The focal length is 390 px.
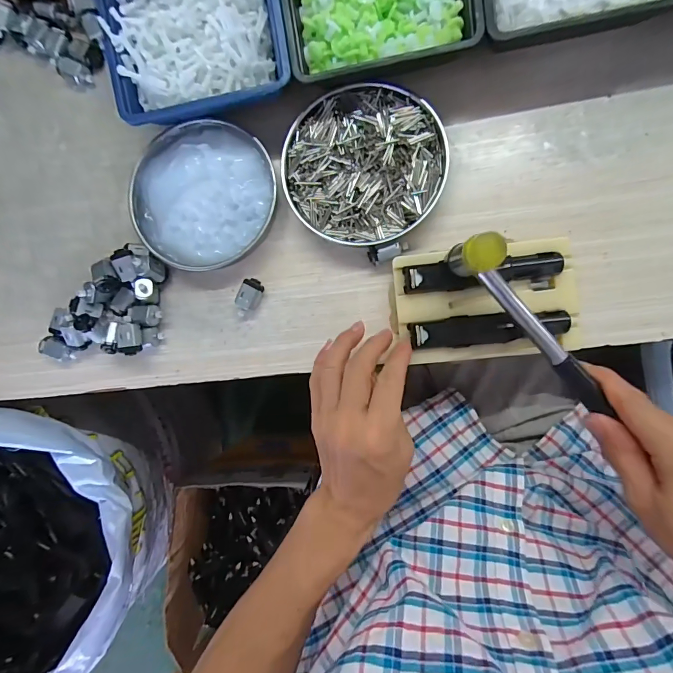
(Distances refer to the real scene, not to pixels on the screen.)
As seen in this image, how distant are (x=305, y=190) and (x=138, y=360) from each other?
221 millimetres

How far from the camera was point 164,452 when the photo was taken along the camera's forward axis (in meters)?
0.61

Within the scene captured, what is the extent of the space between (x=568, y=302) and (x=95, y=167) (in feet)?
1.48

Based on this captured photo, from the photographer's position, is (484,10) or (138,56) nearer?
(484,10)

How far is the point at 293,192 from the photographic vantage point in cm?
33.4

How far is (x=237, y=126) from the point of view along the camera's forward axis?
34.2 centimetres

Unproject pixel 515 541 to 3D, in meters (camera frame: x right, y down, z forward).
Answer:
(0.142, 0.163, 0.311)

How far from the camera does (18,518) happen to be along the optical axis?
0.41 m

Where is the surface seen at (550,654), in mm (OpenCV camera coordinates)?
(133, 198, 244)

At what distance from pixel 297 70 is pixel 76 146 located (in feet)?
0.80

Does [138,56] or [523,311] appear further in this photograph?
[138,56]

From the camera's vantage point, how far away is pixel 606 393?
0.27 meters

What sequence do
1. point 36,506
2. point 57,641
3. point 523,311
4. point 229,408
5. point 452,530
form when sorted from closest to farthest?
point 523,311 < point 452,530 < point 57,641 < point 36,506 < point 229,408

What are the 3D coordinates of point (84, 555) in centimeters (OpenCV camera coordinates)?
(-26.0, 22.6, 40.1)

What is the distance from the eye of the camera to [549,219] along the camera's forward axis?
329 mm

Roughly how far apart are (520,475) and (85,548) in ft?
1.43

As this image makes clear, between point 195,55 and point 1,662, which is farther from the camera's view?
point 1,662

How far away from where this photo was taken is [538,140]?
13.06 inches

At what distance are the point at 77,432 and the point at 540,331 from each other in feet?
1.46

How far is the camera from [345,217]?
329mm

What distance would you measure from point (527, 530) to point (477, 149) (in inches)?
12.77

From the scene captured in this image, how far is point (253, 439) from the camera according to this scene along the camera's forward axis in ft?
3.24

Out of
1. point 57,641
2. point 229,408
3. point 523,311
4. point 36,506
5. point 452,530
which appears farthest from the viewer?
point 229,408
